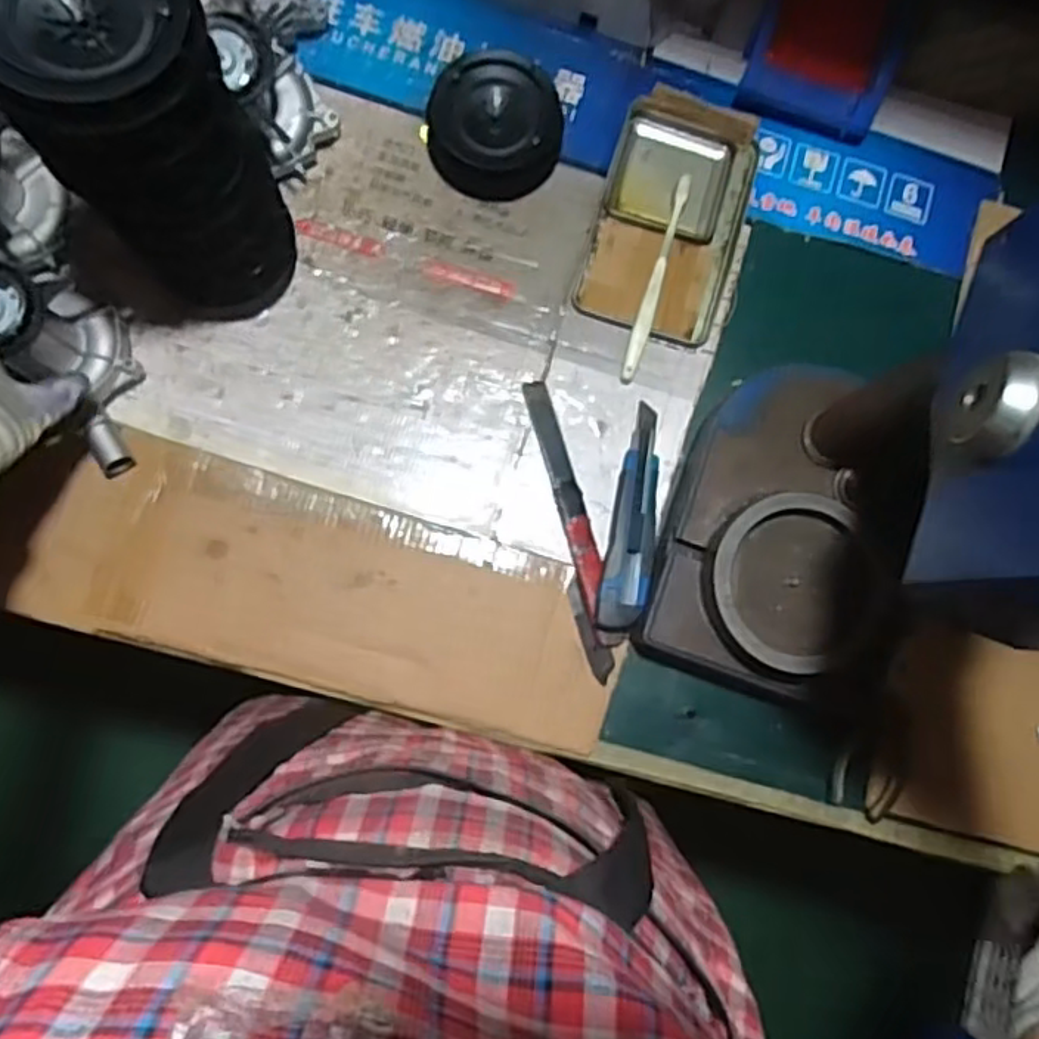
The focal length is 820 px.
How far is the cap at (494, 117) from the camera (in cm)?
65.8
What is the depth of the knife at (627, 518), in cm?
63.5
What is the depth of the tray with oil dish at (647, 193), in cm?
68.1
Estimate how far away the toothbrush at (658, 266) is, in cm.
66.2
